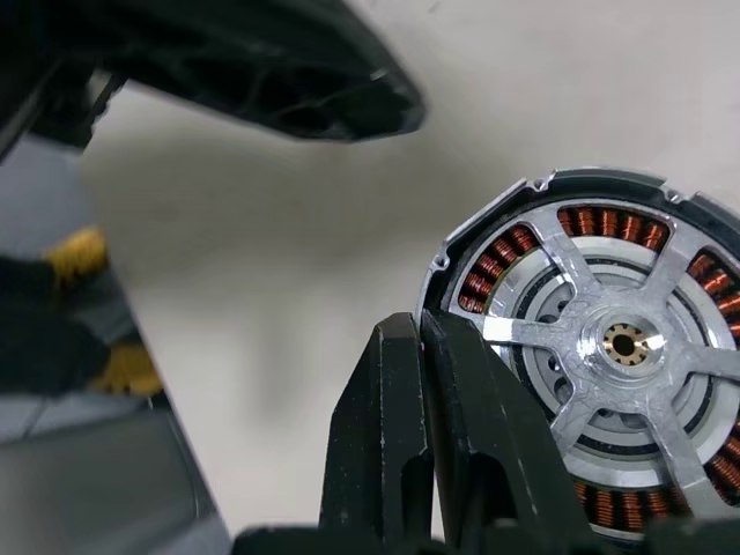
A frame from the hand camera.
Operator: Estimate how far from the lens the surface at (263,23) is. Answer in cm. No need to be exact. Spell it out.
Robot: seven centimetres
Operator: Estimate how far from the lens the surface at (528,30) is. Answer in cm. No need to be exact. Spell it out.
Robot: seventeen centimetres
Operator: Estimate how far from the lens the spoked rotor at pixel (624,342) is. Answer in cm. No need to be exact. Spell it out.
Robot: nine centimetres
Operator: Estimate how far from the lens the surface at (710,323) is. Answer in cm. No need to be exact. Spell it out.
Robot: nine centimetres
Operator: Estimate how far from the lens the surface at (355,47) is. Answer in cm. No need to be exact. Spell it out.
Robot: eight centimetres
